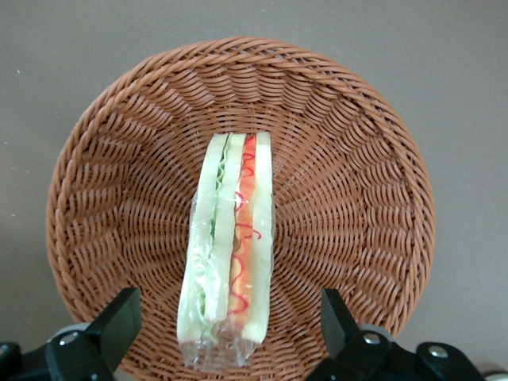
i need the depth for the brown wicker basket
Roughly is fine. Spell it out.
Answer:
twenty-seven centimetres
